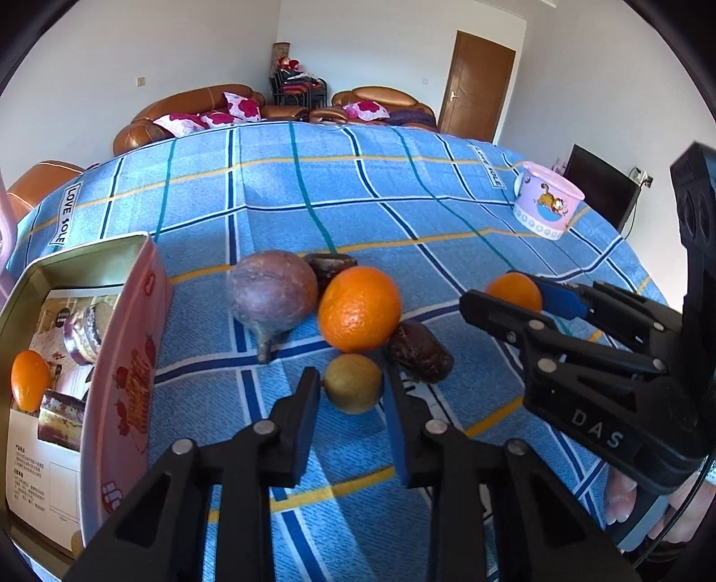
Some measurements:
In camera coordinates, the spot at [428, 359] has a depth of 123 mm.
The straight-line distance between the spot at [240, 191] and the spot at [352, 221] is 123 mm.
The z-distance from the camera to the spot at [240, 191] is 250 mm.
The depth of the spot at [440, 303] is 181 mm.
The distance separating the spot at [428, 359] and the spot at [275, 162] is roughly 268 mm.
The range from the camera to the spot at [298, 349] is 146 mm.
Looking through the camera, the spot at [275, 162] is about 271 mm away.
